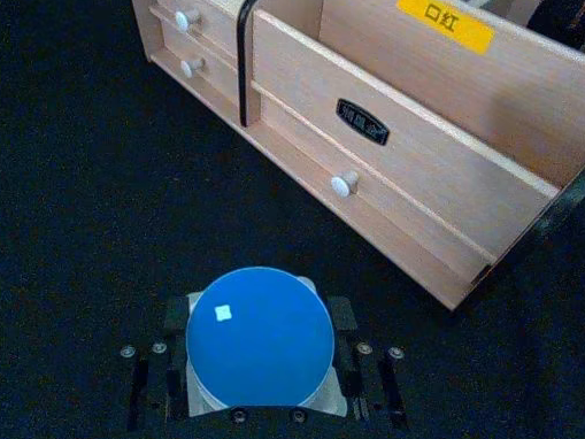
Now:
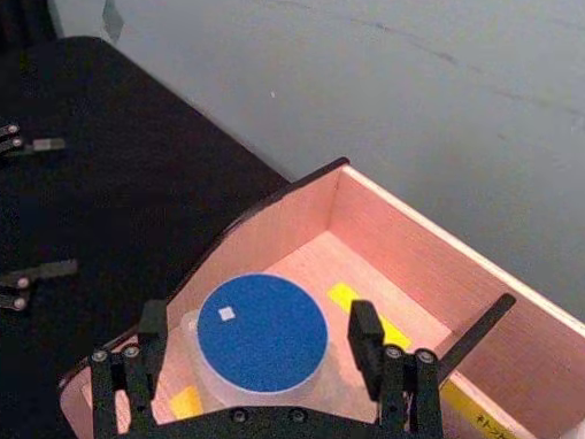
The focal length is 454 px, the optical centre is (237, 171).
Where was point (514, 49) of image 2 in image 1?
out of view
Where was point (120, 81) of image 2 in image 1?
out of view
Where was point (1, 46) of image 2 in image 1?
out of view
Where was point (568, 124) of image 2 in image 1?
out of view
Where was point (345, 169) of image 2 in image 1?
out of view
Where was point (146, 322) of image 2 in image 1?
on the gripper
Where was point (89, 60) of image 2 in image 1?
out of view
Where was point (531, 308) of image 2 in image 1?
out of view
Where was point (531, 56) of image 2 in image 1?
out of view
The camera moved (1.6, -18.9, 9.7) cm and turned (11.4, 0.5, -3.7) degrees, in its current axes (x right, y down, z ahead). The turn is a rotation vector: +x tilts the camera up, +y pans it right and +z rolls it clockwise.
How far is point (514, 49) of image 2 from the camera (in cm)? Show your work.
Same point in image 1: out of view, so can't triangulate
Depth by eye: about 25.2 cm
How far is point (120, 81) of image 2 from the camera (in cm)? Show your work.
Same point in image 1: out of view, so can't triangulate
Depth by eye: about 60.8 cm
